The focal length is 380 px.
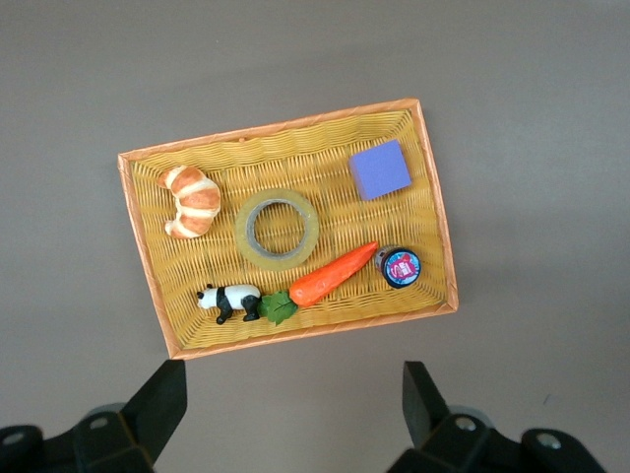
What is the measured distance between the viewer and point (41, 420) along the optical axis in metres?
0.578

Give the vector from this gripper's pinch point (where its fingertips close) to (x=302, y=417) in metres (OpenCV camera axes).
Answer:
(-0.013, 0.207, 0.416)

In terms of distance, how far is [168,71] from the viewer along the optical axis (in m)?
0.536

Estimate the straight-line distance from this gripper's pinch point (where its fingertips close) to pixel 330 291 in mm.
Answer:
373

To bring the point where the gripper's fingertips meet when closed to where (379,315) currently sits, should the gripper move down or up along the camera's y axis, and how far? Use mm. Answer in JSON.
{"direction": "down", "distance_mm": 39}

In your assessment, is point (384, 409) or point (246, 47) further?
point (384, 409)

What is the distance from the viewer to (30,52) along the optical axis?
53.3cm

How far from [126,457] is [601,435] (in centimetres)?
73.8

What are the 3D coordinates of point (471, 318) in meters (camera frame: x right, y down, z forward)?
(0.229, 0.117, 0.569)

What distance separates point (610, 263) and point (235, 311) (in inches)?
22.16

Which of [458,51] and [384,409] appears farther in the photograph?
[384,409]

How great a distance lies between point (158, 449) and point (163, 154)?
1.437 ft

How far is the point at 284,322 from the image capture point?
0.534 m

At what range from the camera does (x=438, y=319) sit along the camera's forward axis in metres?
0.569

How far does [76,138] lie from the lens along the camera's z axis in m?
0.543

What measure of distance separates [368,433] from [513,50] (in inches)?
23.61

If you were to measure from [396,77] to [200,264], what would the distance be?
0.389 metres

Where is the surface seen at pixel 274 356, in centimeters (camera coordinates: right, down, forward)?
(-6.6, 17.3, 57.3)

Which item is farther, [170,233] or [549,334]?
[549,334]

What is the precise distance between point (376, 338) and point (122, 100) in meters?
0.505

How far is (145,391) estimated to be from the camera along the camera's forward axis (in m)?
0.125

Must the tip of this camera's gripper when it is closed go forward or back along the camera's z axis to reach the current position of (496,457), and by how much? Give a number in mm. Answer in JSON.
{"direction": "back", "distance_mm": 65}

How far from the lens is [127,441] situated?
0.095m

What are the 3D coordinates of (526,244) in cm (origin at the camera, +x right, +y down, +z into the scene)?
(30.7, 0.6, 56.0)

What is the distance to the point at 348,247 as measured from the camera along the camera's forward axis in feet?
1.821
